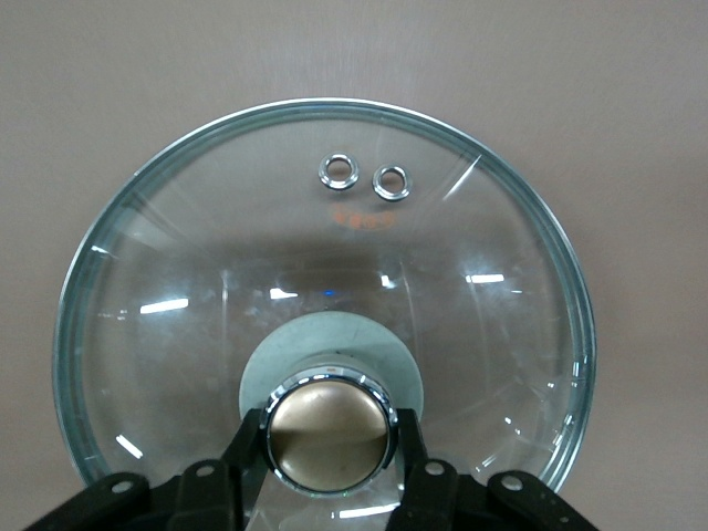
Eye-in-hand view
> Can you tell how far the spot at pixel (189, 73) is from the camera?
17.9 cm
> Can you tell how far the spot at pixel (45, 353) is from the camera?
20.2 cm
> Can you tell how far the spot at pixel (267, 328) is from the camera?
20.2 cm
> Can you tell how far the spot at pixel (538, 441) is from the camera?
21.3 cm
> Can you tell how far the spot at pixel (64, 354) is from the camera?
18.9 cm
